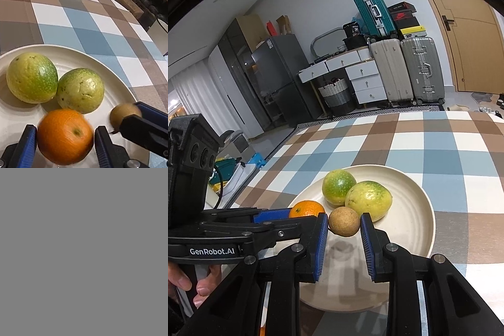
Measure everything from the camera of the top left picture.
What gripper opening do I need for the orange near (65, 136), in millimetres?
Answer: 39 mm
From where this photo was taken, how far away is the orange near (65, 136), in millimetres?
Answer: 110 mm
